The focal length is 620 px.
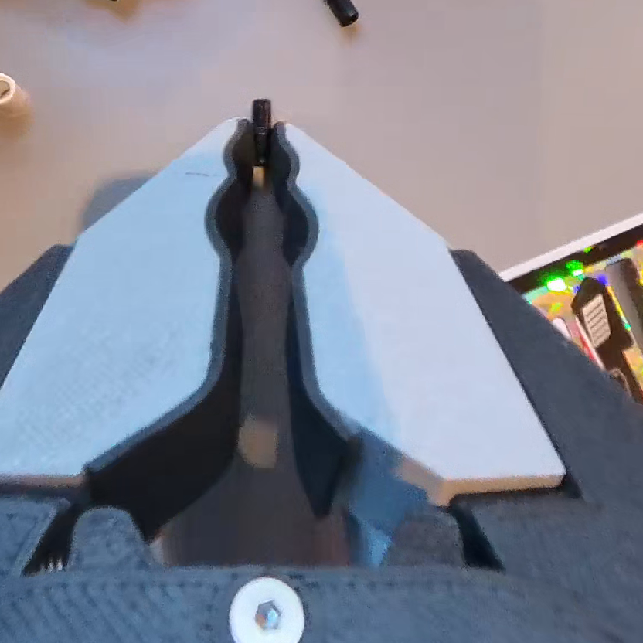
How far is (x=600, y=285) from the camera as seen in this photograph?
6.21 inches

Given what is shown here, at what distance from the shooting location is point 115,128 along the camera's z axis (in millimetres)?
143

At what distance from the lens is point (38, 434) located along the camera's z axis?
69 mm

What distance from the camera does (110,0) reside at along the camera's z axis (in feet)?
0.465

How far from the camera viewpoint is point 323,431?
75mm

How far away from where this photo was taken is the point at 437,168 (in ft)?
0.501

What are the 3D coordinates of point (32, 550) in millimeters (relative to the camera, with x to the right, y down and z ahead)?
(-27, 20, 62)

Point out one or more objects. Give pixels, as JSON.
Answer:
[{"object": "small black pin", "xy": [260, 115]}]

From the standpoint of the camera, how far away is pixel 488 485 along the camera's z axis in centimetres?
7.1

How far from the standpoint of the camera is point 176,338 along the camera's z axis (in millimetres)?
81
